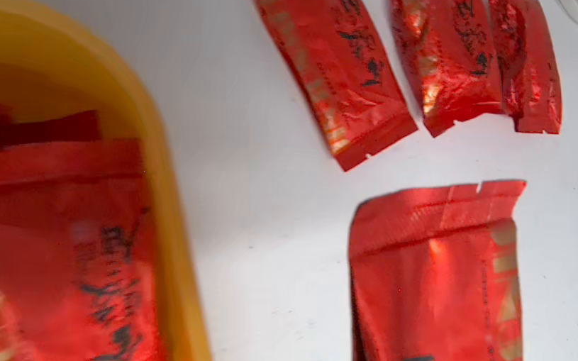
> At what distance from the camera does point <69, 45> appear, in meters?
0.171 m
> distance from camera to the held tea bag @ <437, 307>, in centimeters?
9.6 cm
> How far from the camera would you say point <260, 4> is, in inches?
9.9 in
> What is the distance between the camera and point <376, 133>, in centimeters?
25.7 cm
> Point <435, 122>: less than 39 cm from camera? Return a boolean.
true
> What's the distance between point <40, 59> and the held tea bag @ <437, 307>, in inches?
6.2 in
